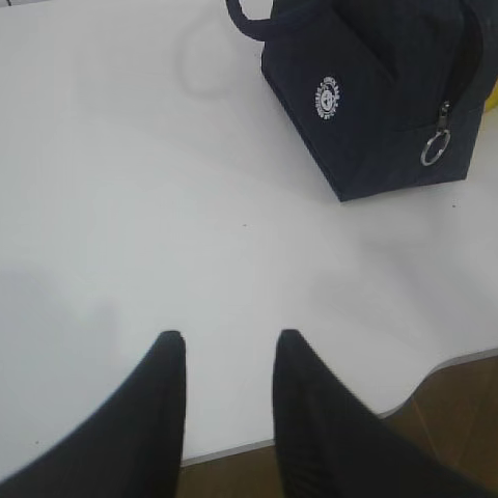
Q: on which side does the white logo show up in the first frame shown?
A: Right.
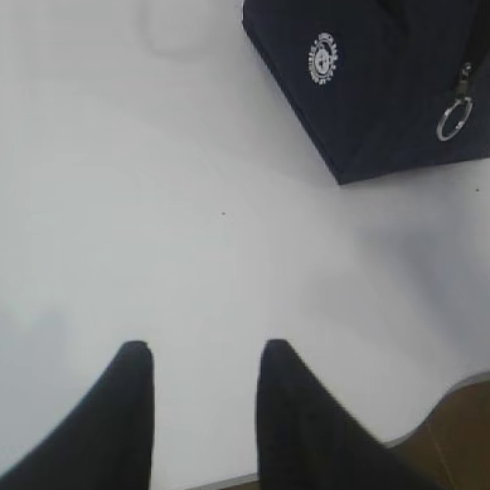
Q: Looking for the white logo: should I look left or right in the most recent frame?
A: Right.
